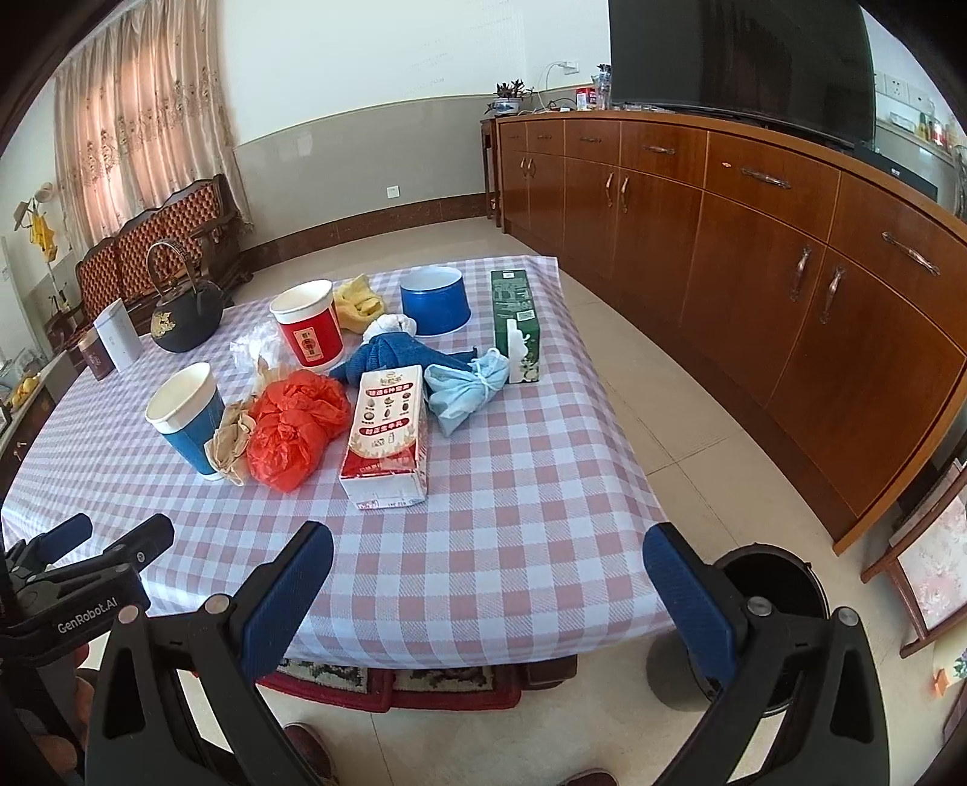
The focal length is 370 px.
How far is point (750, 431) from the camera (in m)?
0.819
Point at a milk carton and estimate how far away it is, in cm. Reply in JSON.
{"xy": [384, 465], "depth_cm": 22.3}
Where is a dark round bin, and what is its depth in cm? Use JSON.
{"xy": [773, 574], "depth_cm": 38.3}
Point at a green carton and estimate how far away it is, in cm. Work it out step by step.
Location: (515, 315)
Edges: (495, 327), (539, 324)
Size in pixels = sqrt((539 - 495)^2 + (327 - 324)^2) = 44 px
Actual size ≈ 3.6 cm
Distance from the camera = focal length * actual size / size in pixels = 370 * 3.6 / 44 = 30.3 cm
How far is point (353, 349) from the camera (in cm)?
38.7
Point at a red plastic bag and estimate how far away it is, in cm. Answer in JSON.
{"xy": [300, 410], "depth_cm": 25.2}
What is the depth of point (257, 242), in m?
2.118
